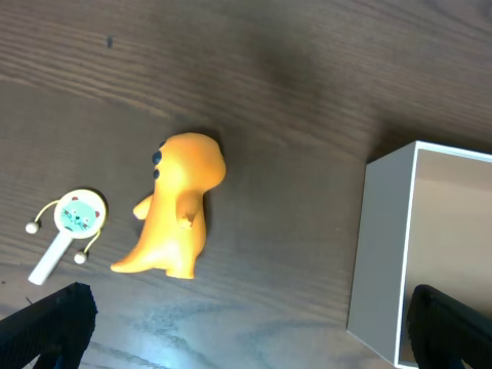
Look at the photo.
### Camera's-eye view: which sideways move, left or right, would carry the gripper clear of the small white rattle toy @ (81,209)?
right

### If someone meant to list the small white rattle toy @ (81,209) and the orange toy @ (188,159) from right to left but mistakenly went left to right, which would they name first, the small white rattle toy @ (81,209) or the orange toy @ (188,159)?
the small white rattle toy

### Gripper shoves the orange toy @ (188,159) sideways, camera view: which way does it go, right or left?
left

